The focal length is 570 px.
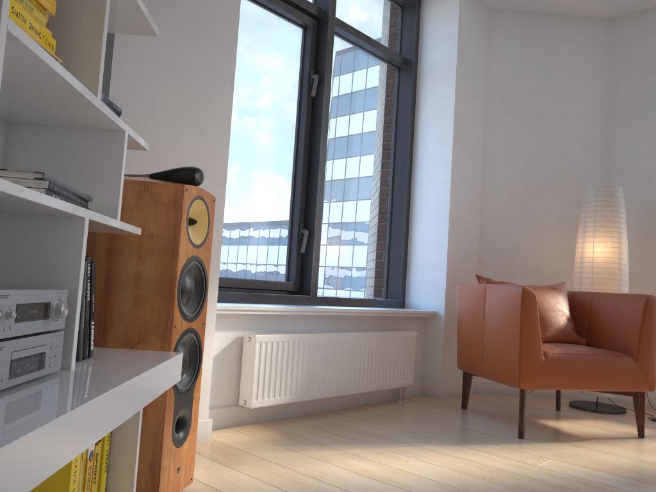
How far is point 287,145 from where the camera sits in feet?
11.6

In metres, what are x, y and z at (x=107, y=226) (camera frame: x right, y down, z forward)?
(-0.56, -0.05, 1.43)

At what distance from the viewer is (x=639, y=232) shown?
13.9 feet

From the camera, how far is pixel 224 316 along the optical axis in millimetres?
2790

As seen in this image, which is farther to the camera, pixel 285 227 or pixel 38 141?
pixel 285 227

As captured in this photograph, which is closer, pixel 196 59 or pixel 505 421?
pixel 196 59

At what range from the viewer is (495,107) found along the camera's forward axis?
4447 millimetres

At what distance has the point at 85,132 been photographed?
1.47 metres

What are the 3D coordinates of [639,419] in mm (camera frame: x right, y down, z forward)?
(1723, 960, 3148)

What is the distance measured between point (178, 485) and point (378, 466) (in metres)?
0.85

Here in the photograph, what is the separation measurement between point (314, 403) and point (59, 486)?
7.14 ft

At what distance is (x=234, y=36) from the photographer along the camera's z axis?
2.65 m

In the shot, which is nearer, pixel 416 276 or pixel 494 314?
pixel 494 314

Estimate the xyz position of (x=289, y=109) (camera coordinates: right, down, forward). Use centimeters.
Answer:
(-24, -86, 355)

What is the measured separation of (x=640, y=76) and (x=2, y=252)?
4.58 meters

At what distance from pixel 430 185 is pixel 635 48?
1965 mm

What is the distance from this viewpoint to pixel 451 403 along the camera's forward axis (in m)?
3.80

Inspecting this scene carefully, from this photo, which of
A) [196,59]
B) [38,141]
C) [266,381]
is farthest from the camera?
[266,381]

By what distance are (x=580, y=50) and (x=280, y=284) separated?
3.10 meters

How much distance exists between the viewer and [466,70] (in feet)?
13.9

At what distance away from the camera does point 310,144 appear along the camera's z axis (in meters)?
3.64

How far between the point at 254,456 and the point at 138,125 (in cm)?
144

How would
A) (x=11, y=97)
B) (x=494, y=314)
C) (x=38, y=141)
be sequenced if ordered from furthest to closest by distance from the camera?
(x=494, y=314)
(x=38, y=141)
(x=11, y=97)
